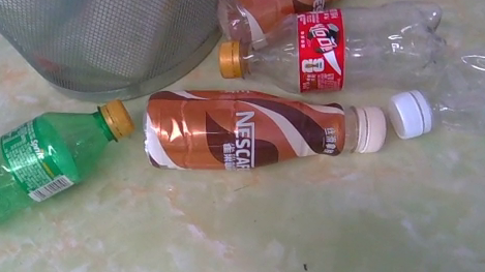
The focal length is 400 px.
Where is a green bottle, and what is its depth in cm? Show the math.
Pixel: (49, 154)
Edges: (14, 130), (48, 197)
Size in pixels = √((48 − 14)² + (197 − 130)²) = 75 px
Actual size ≈ 5.7 cm
Distance = focal length × actual size ÷ size in pixels = 400 × 5.7 ÷ 75 = 30.4 cm
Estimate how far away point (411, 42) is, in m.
0.283
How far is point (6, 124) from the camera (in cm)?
39.8
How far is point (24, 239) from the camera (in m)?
0.325
